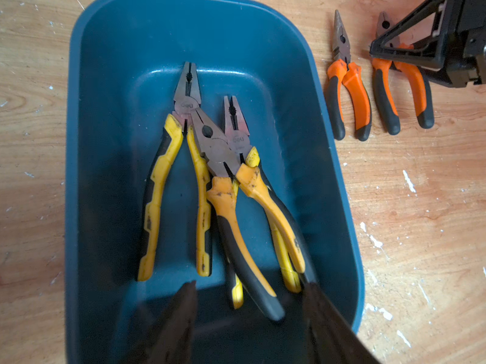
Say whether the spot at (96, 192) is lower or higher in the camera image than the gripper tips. higher
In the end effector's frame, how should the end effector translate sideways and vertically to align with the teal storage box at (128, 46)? left: 3.6 inches, up: 4.0 inches
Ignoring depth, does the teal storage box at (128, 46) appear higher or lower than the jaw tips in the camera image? higher
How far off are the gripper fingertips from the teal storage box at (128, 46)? 7.2 inches
